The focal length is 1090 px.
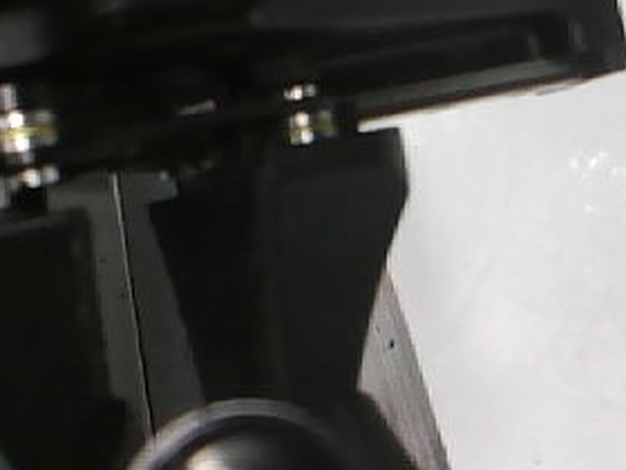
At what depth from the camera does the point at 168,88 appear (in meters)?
0.13

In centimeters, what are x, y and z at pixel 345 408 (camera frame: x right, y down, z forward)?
(0.3, 1.7, 11.2)

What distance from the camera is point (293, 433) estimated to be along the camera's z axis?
0.08 m

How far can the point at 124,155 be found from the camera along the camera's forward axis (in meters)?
0.14

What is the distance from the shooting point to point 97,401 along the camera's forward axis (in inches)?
4.75

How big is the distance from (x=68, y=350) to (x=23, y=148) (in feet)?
0.08

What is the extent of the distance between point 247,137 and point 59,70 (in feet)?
0.09

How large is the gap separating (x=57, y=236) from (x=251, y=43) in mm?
30

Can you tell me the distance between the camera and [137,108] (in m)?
0.13

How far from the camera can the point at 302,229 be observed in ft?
0.42

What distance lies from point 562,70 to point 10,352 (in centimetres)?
8.5

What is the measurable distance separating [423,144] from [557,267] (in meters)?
0.07

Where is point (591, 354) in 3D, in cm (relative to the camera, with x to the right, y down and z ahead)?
(7.2, 3.1, 29.7)

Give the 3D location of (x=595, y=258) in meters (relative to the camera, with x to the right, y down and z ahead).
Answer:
(0.076, 0.006, 0.305)

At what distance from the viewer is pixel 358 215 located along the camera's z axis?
132 mm

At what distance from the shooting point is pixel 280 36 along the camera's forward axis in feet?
0.40

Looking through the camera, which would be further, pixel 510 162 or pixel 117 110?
pixel 510 162

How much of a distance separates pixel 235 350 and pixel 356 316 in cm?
1.7

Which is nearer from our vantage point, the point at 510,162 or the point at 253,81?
the point at 253,81

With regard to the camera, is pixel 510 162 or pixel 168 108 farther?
pixel 510 162

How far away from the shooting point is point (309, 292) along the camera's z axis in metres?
0.13
